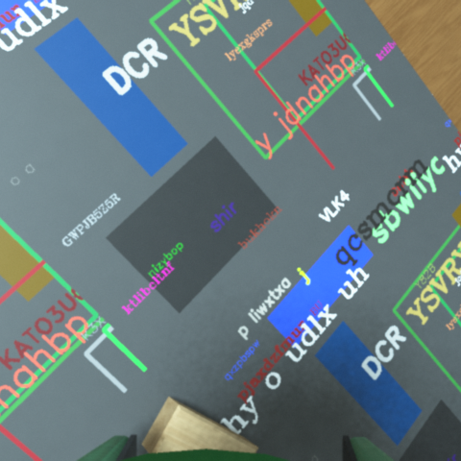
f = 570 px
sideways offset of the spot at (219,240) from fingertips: Left: 1.0cm.
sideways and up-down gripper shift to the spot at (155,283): Left: 3.2cm, then up: 4.0cm.
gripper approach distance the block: 3.0cm.
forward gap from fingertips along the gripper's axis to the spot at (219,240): 5.7cm.
